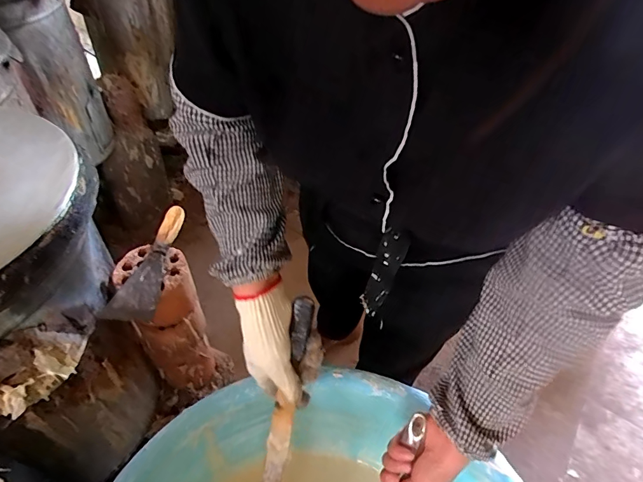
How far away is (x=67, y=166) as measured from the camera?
0.461m

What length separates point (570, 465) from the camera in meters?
1.131

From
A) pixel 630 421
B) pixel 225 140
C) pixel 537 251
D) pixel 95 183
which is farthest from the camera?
pixel 630 421

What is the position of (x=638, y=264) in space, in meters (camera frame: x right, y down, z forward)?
(0.225, 0.017, 0.292)

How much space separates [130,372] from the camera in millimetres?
644

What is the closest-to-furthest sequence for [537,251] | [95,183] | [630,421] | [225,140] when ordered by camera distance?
[537,251] → [225,140] → [95,183] → [630,421]

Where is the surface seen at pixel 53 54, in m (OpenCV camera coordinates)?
(-0.683, -0.475, 1.031)

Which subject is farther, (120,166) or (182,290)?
(120,166)

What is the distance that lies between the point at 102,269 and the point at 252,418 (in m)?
0.289

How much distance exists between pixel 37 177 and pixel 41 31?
31.20 inches

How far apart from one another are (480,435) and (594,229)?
23.2 cm

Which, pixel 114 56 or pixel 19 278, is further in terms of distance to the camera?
pixel 114 56

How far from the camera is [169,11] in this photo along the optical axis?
1.339 m

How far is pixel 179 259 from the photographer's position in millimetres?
599

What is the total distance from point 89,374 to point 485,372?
0.494m

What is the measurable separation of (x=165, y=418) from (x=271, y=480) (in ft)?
1.121

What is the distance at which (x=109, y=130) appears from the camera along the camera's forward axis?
132.4 centimetres

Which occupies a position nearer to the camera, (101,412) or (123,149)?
(101,412)

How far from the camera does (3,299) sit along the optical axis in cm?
36.3

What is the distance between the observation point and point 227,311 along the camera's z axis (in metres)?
1.540

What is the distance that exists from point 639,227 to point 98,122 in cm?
138.0

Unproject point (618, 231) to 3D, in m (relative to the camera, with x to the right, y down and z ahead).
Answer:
(0.209, -0.006, 0.290)

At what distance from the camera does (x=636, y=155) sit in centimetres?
23.4
